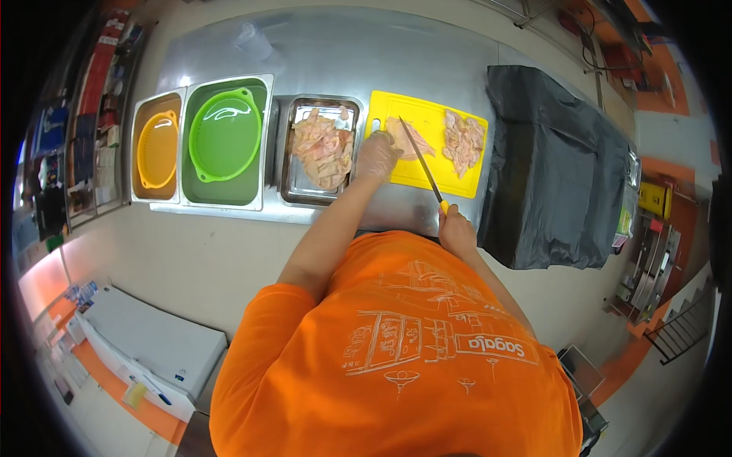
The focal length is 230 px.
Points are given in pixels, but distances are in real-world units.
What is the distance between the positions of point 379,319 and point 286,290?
0.157 meters

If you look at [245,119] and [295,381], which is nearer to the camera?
[295,381]

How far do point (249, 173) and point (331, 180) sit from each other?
212 mm

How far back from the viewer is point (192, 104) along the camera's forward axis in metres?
0.391

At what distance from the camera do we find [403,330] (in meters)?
0.227

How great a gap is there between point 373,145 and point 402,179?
0.502 feet

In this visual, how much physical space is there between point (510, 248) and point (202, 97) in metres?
0.935

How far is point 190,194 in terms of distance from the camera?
0.503 meters

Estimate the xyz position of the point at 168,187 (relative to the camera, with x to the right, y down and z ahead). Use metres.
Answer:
(-0.545, -0.121, 0.448)

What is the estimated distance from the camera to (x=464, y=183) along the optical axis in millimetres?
627

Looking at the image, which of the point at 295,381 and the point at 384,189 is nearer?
the point at 295,381

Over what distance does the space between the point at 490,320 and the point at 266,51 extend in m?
0.786

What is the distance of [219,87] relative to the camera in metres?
0.395

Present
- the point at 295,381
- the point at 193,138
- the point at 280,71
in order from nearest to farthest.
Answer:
the point at 295,381 < the point at 193,138 < the point at 280,71

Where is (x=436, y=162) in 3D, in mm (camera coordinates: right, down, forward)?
(180, -189, 599)

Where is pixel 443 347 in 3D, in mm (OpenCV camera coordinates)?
(76, 120, 213)

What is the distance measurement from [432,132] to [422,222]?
26.7 centimetres

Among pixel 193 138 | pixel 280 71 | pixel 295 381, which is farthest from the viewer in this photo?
pixel 280 71

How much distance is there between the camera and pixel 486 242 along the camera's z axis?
684mm

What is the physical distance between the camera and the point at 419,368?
18.9 centimetres

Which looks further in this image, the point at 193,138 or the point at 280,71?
the point at 280,71

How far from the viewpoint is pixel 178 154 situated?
42.4 centimetres

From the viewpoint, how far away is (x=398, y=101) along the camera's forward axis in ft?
1.796
